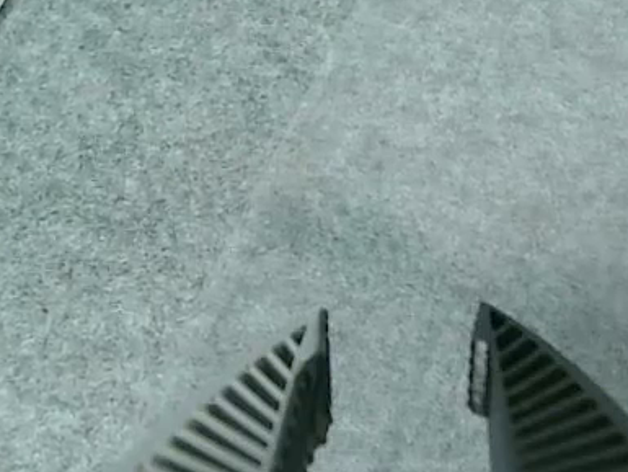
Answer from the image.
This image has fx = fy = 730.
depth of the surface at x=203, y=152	302mm
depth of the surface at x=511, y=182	280mm
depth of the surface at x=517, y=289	269mm
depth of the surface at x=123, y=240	297mm
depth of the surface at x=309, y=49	306mm
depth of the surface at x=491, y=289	271mm
